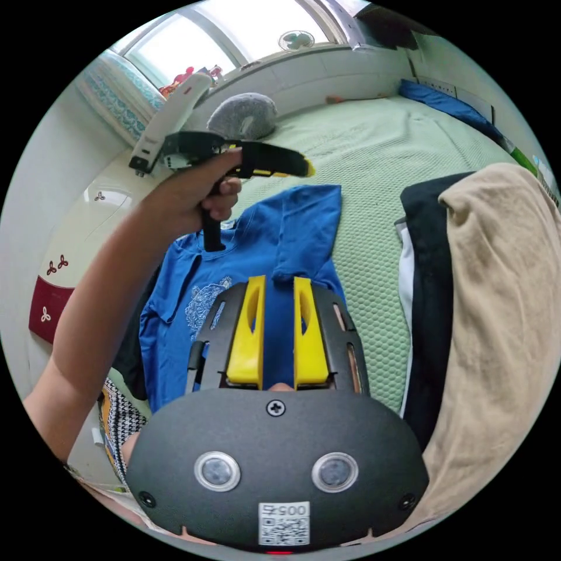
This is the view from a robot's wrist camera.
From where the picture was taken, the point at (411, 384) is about 114 mm away.
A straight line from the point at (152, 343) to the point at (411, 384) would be 521 mm long.
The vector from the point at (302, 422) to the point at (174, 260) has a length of 509 mm.
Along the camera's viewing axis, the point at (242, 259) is 314 mm out.
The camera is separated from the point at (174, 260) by 417 mm.
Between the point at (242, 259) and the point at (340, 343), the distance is 276 mm.
